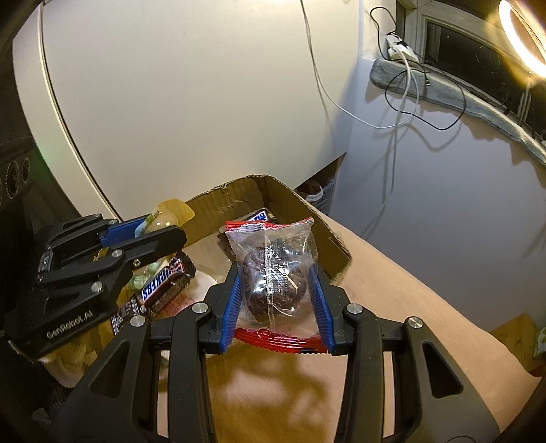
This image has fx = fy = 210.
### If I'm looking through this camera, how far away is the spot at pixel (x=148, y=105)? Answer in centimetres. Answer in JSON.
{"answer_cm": 19.6}

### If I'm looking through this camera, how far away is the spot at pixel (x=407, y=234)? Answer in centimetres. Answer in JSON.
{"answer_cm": 59.1}

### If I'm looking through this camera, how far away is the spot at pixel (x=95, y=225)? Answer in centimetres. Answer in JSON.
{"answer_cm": 11.5}

